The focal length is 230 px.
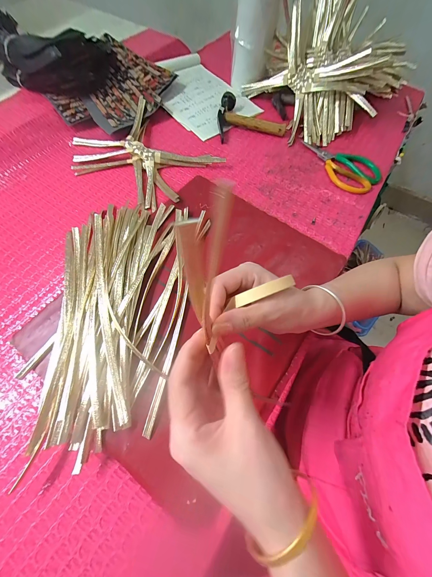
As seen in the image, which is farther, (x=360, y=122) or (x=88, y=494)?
(x=360, y=122)

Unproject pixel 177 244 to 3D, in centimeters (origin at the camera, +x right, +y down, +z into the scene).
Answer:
(-6.0, -6.8, 36.0)

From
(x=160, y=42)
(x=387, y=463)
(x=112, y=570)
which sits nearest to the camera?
(x=387, y=463)

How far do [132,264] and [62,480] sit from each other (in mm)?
263

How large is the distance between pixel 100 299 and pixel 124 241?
0.103 m

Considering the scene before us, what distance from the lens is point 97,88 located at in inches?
19.72

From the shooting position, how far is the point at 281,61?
1.731 feet

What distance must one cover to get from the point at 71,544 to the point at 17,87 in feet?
2.597

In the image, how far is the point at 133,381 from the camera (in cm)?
27.5

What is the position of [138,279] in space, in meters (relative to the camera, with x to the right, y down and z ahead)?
(-0.109, -0.013, 0.326)

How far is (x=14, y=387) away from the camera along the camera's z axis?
0.960 ft

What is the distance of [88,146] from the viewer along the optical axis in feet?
1.603

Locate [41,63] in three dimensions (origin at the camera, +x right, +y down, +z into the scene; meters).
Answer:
(-0.334, -0.430, 0.443)

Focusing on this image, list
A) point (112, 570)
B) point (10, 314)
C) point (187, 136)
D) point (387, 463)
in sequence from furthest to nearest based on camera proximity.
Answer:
point (187, 136), point (10, 314), point (112, 570), point (387, 463)

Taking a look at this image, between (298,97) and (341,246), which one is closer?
(341,246)

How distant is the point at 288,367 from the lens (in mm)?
310

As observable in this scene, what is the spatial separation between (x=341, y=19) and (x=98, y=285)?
25.37 inches

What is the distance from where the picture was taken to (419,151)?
110.8cm

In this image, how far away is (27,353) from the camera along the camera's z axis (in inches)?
11.36

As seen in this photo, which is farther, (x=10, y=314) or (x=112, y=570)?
(x=10, y=314)

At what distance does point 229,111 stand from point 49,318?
0.559m

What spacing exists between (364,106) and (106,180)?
54.4 cm

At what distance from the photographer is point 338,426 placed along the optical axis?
31.3cm
